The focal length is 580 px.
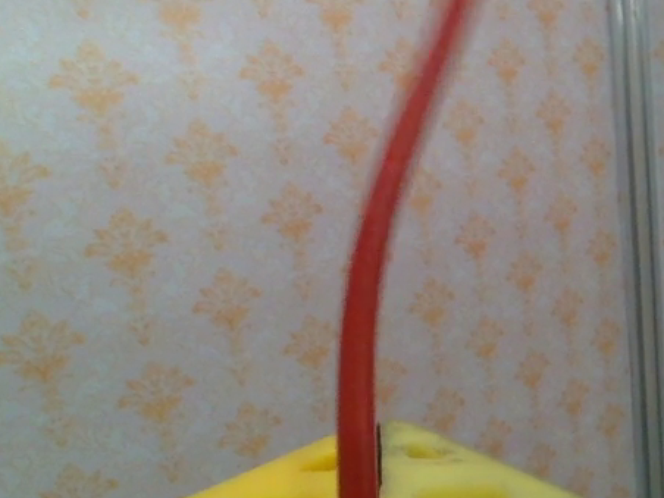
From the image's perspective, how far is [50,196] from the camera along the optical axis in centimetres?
42.8

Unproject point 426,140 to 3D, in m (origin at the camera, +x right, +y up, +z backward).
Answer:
(0.098, 0.112, -0.588)

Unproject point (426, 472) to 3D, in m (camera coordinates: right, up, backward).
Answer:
(0.012, -0.029, -0.073)

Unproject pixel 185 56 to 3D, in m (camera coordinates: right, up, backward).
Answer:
(-0.115, 0.153, -0.465)

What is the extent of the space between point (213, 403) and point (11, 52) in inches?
12.05

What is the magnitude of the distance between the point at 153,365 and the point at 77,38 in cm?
25.2

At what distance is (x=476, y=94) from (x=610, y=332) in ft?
1.273

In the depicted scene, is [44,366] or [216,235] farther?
[216,235]

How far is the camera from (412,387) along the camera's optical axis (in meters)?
0.604

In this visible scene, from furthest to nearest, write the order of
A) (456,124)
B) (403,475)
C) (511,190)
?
(511,190) → (456,124) → (403,475)

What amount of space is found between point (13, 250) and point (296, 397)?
0.859ft

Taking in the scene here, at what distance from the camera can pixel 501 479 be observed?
0.070 metres

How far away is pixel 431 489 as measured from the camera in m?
0.070

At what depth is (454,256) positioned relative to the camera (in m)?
0.618

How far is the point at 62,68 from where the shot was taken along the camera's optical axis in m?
0.424

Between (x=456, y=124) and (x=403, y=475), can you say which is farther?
(x=456, y=124)

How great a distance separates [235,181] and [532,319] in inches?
15.82

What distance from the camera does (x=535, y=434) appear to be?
0.706 meters

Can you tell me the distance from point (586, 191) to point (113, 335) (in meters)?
0.573

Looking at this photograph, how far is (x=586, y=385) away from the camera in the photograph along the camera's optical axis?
2.450 ft

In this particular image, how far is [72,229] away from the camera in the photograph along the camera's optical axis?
43.6cm

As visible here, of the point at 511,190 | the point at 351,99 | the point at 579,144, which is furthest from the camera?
the point at 579,144

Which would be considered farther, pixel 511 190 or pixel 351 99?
pixel 511 190
